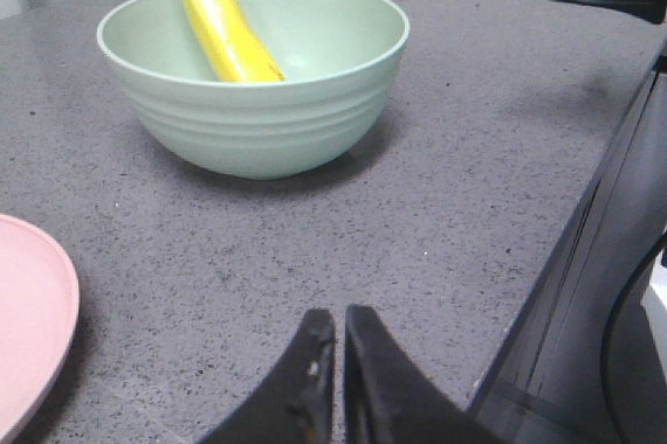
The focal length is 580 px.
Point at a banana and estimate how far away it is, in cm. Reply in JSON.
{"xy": [238, 55], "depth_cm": 39.5}
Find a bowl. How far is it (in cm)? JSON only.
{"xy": [334, 34], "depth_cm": 44.7}
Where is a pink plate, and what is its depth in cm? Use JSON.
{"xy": [20, 283], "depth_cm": 28.9}
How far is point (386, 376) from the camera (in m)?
0.08
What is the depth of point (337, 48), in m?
0.45
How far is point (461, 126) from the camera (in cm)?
45.6
